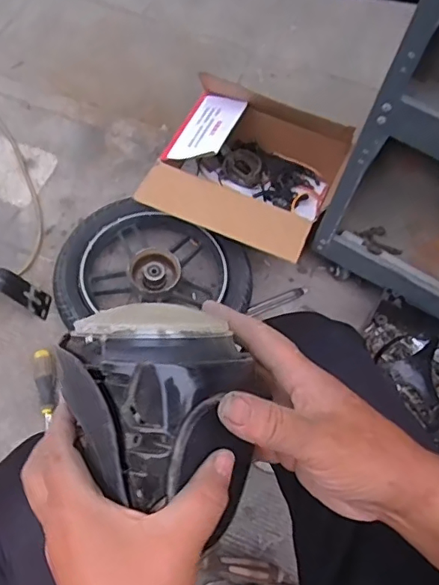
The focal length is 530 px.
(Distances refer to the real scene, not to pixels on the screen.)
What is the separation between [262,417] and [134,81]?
124.1 centimetres

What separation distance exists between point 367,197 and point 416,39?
0.470 metres

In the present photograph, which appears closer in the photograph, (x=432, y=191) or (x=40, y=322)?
(x=40, y=322)

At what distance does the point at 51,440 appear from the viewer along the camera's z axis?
0.955 feet

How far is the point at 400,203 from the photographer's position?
3.653 ft

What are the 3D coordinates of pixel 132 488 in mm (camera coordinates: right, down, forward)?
(-45, 103, 271)

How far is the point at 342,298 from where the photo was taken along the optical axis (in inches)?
41.68

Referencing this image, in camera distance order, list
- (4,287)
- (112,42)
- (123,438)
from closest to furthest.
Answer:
(123,438) → (4,287) → (112,42)

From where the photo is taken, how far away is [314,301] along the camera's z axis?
41.36 inches

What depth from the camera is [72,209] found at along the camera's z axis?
1125mm

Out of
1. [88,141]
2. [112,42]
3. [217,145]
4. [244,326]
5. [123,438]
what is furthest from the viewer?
[112,42]

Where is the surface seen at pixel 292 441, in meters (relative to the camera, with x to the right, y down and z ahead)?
(0.037, 0.075, 0.266)

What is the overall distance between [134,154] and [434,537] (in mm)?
1069

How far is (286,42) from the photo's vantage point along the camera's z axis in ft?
4.699

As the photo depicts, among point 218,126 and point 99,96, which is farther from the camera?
point 99,96

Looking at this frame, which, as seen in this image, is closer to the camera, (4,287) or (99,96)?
(4,287)

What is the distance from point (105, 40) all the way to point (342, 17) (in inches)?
24.15

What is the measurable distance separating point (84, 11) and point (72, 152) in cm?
49.7

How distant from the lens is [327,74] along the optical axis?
1425 millimetres

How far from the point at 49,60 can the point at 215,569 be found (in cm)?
121.5

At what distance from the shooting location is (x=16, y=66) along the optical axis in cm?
132.8

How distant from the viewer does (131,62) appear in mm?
1368

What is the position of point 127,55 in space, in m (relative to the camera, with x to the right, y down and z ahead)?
(-0.233, -0.593, 1.374)
